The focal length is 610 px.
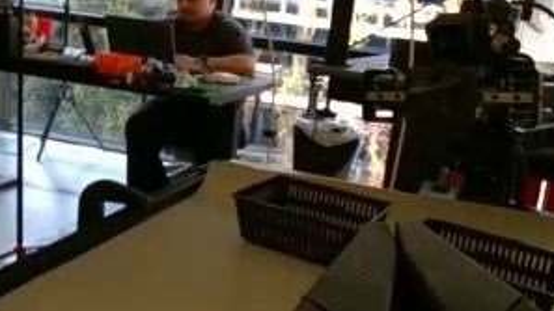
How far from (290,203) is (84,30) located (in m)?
2.131

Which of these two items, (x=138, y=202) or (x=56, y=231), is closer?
(x=138, y=202)

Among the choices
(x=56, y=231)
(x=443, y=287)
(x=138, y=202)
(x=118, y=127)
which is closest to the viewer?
(x=443, y=287)

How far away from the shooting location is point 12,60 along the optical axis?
7.523 feet

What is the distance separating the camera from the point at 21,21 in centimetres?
228.7

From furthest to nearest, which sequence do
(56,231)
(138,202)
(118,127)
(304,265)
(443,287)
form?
1. (118,127)
2. (56,231)
3. (138,202)
4. (304,265)
5. (443,287)

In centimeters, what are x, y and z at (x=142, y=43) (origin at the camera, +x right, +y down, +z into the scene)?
(-54.5, -45.9, 250.8)

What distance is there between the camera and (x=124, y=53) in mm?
2536

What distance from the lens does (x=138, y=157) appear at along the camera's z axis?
9.428 feet

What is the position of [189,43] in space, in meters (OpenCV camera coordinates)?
(-0.389, -0.503, 2.740)

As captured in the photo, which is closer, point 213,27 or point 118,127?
point 213,27

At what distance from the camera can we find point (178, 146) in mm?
2754

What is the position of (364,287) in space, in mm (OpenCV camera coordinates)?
(11, 17, 77)

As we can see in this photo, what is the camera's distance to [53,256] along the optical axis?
569 millimetres

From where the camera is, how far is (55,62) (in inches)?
88.67

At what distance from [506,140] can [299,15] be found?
266.0 cm

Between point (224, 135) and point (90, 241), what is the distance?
1835 millimetres

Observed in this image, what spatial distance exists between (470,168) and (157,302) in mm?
412

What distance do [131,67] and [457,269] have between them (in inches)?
86.20

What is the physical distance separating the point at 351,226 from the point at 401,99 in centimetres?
14.1

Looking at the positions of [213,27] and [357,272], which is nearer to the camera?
[357,272]

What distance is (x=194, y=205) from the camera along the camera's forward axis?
2.487 ft

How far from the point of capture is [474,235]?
2.035ft
